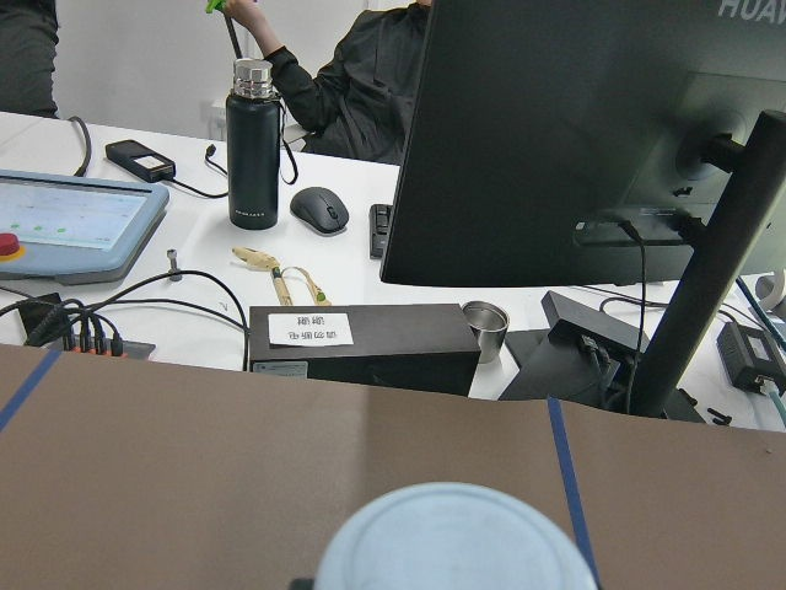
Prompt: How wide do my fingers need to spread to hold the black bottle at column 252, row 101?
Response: Looks like 0.067 m.

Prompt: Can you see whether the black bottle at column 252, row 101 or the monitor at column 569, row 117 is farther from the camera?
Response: That's the black bottle.

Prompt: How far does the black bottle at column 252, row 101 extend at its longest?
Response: 0.229 m end to end.

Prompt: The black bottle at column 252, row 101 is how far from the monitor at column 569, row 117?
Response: I'd say 0.438 m.

